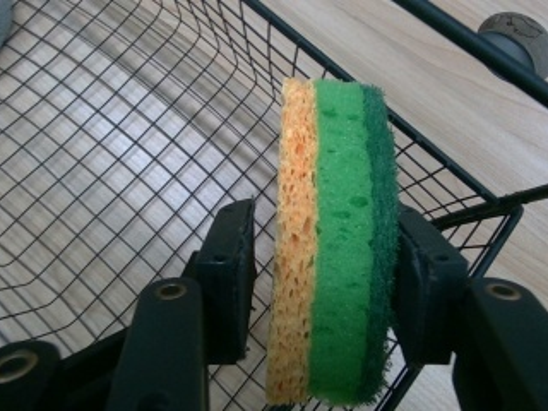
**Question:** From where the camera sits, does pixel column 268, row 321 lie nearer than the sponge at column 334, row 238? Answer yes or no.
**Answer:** No

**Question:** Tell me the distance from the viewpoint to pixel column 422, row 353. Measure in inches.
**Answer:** Approximately 2.9in

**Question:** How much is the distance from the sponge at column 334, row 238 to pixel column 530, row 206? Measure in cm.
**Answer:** Approximately 17.1cm

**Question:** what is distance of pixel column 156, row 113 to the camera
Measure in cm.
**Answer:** Approximately 19.2cm

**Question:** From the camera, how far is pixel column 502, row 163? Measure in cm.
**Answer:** Approximately 19.8cm

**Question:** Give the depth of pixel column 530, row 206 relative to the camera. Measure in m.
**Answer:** Approximately 0.194m

